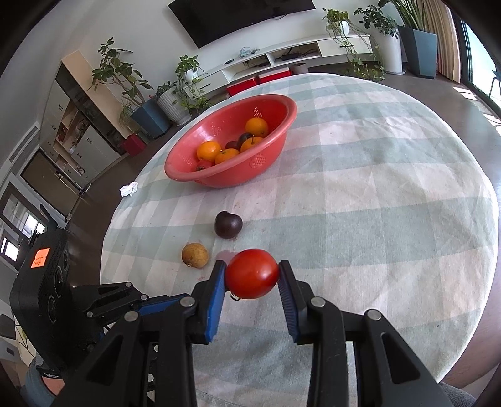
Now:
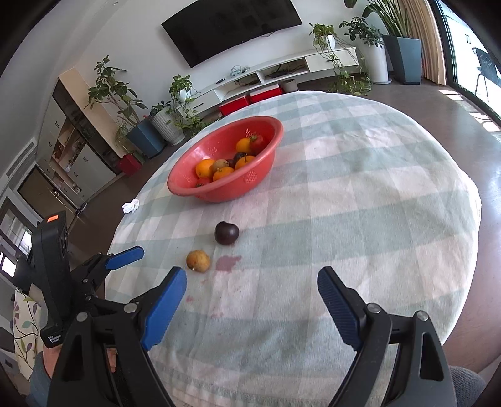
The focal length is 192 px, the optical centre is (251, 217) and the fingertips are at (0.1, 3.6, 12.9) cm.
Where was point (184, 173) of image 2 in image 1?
[184, 155]
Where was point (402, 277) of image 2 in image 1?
[423, 291]
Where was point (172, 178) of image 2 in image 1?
[170, 160]
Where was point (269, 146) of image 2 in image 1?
[279, 127]
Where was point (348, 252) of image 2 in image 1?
[367, 257]
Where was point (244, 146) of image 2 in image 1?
[251, 126]
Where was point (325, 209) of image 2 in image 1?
[343, 204]
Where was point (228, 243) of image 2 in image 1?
[229, 236]
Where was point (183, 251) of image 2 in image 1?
[180, 241]
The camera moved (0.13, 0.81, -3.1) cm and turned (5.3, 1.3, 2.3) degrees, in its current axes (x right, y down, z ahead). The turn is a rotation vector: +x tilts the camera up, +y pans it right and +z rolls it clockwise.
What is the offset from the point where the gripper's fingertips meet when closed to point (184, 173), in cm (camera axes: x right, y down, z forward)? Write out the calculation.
Same point in image 1: (184, 155)
Lens distortion: small
With the camera's turn undone = (184, 155) rotated by (-5.3, -1.3, -2.3) degrees = (179, 176)
Disparity in x = 179 - 184 = -5 px, too small to triangulate
Depth by eye ≈ 31.7 cm
Right of the camera ≈ -11.6 cm
Down from the camera ≈ -7.7 cm
From the fingertips = (right, down, depth) - fingertips = (-11.6, -7.7, 31.7) - (0.1, 3.6, 12.9) = (-11.7, -11.3, 18.8) cm
Is that point where the fingertips would close? no
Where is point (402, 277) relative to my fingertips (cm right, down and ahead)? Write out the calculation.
Same point in image 1: (423, 291)
Lens distortion: too large to triangulate
Depth by eye ≈ 12.4 cm
Right of the camera ≈ 13.3 cm
Down from the camera ≈ 5.3 cm
From the fingertips = (right, down, depth) - fingertips = (13.3, 5.3, 12.4) - (0.1, 3.6, 12.9) = (13.2, 1.7, -0.5) cm
Is that point where the fingertips would close? no
